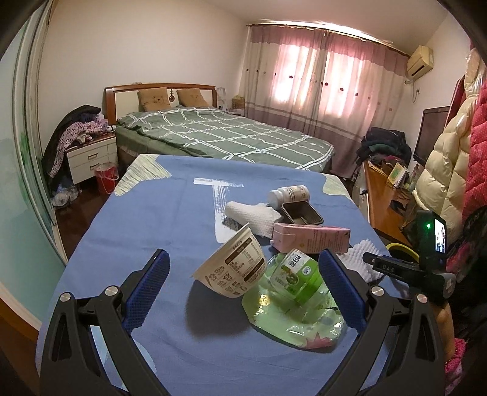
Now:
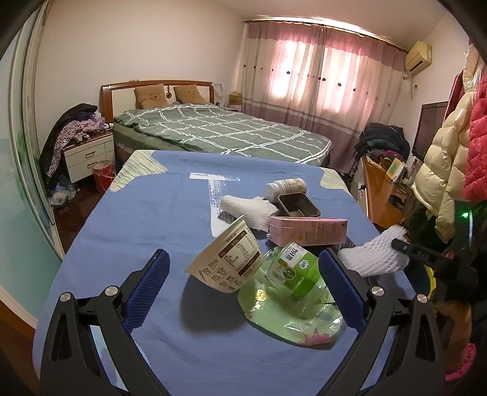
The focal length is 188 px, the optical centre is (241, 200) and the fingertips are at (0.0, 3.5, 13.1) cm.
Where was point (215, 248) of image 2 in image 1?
[221, 254]
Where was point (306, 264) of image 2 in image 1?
[309, 271]
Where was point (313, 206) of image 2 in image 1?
[317, 214]
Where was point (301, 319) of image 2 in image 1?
[303, 323]
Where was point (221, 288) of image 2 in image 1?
[226, 293]
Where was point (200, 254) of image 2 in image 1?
[207, 261]
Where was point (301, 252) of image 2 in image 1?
[304, 258]
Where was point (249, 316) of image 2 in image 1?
[253, 320]
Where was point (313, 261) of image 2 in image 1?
[316, 268]
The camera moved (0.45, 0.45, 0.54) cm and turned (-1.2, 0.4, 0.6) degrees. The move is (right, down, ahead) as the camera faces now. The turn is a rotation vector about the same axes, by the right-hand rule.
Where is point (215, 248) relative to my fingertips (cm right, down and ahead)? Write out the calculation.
In image 1: (221, 254)
Lens distortion: small
Corrected for the turn = (221, 254) rotated by (1.2, -0.4, -0.6) degrees = (220, 250)
Parallax in x = 220 - 215 = 5 px, too small to triangulate
Depth by eye ~ 17.1 cm
Right of the camera = (x - centre x) * depth / focal length = (215 - 241) * 17.1 / 188 = -2.4 cm
Down from the camera = (y - centre y) * depth / focal length = (248 - 200) * 17.1 / 188 = 4.4 cm
Offset = (right, down, depth) - fingertips = (-2.4, 4.4, 17.1) - (0.0, 3.5, 13.1) = (-2.4, 0.9, 4.0) cm
Would the fingertips close on that exact spot? no
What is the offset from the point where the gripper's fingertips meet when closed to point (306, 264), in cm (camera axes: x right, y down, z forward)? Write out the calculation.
In image 1: (309, 271)
Lens distortion: too large to triangulate
Depth by eye ~ 20.0 cm
Right of the camera ~ 7.5 cm
Down from the camera ~ 7.4 cm
Offset = (right, down, depth) - fingertips = (7.5, 7.4, 20.0) - (0.0, 3.5, 13.1) = (7.5, 3.9, 6.9) cm
Would the fingertips close on that exact spot? no
